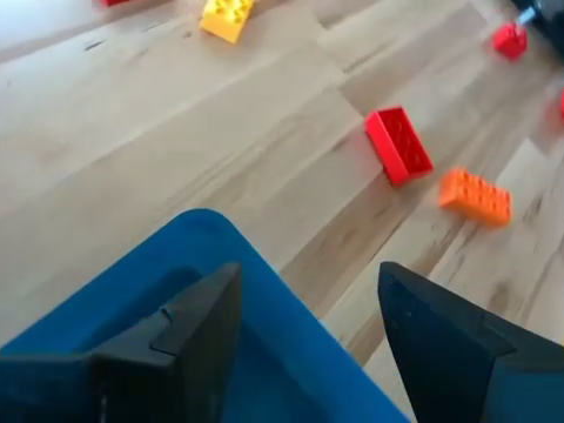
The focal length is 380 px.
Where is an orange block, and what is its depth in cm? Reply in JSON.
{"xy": [471, 197], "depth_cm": 32.8}
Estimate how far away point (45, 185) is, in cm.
22.7
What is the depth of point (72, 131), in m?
0.243
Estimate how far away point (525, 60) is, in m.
0.482
